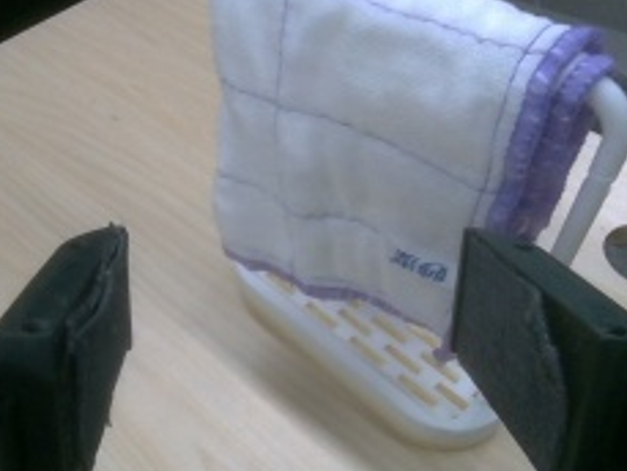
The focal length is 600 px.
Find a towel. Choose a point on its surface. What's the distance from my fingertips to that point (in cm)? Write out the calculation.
Where the fingertips would meet: pixel (284, 261), depth ≈ 11.2 cm
Towel: pixel (357, 132), depth ≈ 20.3 cm
Ahead = object depth − fingertip depth = 20.3 − 11.2 = 9.1 cm
Right of the fingertips ≈ 3.2 cm
Down from the fingertips ≈ -3.9 cm
Straight-line distance = √(ahead² + right² + down²) = √(9.1² + 3.2² + (-3.9)²) = 10.4 cm
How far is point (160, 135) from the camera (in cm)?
46.0
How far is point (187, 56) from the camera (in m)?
0.528
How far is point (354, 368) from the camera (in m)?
0.290
